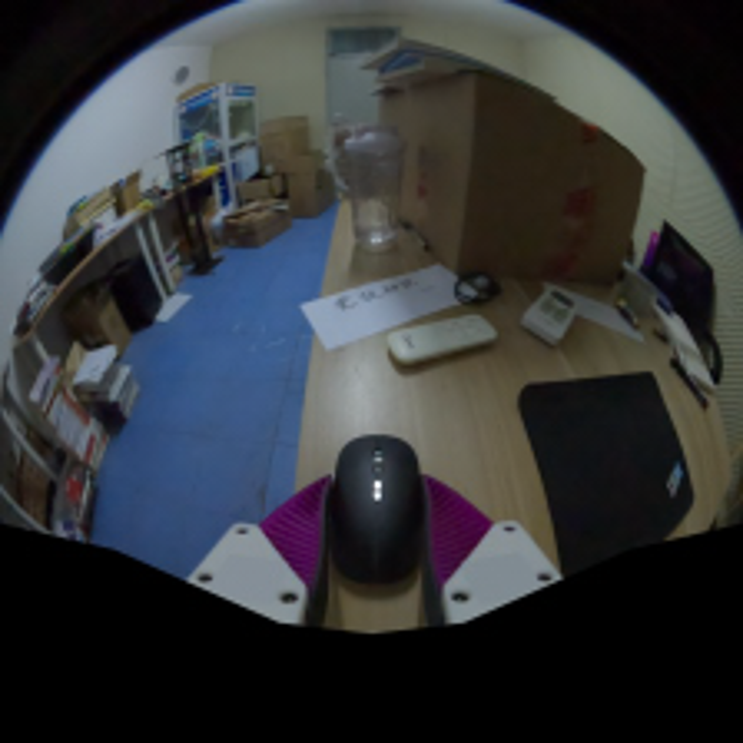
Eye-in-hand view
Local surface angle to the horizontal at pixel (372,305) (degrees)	1
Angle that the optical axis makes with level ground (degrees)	49
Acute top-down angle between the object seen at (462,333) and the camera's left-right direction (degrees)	18
